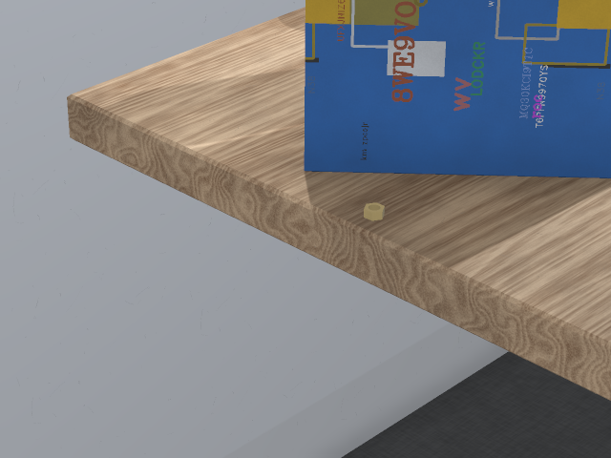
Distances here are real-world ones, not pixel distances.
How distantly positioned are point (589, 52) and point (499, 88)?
0.160ft

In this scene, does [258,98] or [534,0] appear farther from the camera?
[258,98]

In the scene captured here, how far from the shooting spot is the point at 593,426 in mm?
1844

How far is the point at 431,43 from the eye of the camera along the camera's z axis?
2.763 feet

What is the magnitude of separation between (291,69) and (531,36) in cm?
20.4

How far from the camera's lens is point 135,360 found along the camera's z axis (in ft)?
4.884

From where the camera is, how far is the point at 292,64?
100.7 cm

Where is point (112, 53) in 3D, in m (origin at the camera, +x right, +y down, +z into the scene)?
(-0.157, -0.142, 1.338)

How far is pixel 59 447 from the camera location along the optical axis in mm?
1456

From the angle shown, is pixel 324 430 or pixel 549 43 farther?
pixel 324 430

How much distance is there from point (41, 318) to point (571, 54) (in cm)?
66.9

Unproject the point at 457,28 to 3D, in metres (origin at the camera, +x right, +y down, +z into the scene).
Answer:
(0.077, -0.102, 0.837)

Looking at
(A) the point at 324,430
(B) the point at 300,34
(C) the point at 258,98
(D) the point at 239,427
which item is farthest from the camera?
(A) the point at 324,430

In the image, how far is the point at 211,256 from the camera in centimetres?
151.6

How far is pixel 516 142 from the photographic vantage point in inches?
34.15

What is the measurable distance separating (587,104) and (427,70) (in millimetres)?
85

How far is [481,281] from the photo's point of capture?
78.2cm
